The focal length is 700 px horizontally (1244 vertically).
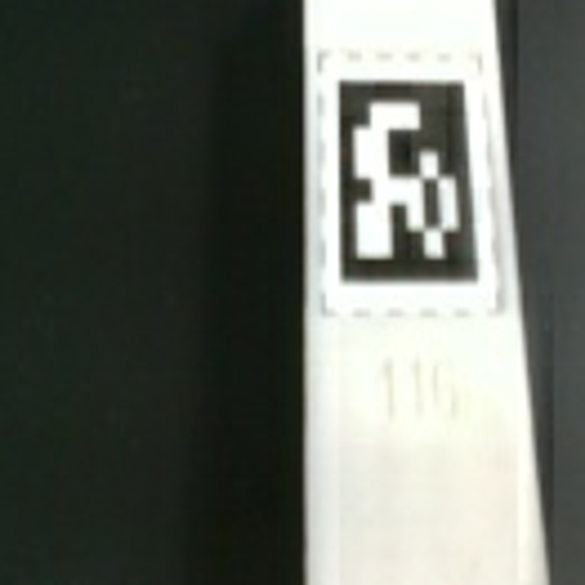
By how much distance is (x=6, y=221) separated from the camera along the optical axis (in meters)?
0.138

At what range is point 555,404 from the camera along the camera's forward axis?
0.125 m

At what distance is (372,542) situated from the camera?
0.088 metres

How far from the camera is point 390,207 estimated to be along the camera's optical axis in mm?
101

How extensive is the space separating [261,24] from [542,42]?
0.059 metres

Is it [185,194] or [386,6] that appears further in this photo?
[185,194]

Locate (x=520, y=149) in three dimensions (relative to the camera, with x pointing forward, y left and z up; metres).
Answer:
(0.138, -0.046, 0.016)

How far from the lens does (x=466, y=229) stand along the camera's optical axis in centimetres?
9.9

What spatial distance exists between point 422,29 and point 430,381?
3.4cm

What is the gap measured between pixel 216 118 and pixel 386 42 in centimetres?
4.5

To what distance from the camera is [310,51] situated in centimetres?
10.8

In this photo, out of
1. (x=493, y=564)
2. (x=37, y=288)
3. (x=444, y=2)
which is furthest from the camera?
(x=37, y=288)

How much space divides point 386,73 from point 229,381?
1.70 inches

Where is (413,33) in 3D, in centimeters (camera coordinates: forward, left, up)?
(10.9, -1.9, 2.3)

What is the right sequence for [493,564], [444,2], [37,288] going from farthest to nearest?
[37,288], [444,2], [493,564]

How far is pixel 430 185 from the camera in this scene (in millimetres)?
101

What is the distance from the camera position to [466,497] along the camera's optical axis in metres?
0.089

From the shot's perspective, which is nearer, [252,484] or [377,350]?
[377,350]

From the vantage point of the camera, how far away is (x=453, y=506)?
0.089 m

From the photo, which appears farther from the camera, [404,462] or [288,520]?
[288,520]

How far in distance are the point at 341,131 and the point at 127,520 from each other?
0.053m

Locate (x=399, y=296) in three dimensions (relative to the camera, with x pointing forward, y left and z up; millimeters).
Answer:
(97, -15, 0)
